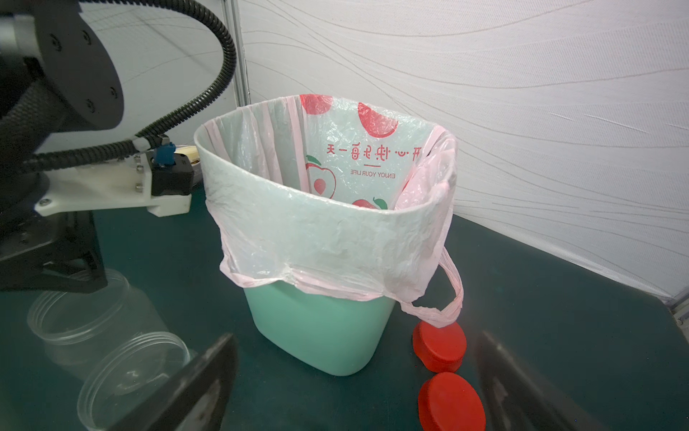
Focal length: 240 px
<question>which one is more distant the spot at <298, 110> or the spot at <440, 217></question>
<answer>The spot at <298, 110>.</answer>
<question>Give me the depth of the spot at <396, 129>.</question>
<answer>30.8 cm.</answer>
<question>Checking: how far is the spot at <628, 321> from the spot at <440, 217>?</question>
<answer>54.6 cm.</answer>
<question>Tell me which of the spot at <181, 403> and the spot at <341, 288> sits nearer to the lens.</question>
<answer>The spot at <181, 403>.</answer>
<question>Please tell me the depth of the spot at <559, 295> as seen from the camera.</question>
<answer>47.1 cm.</answer>
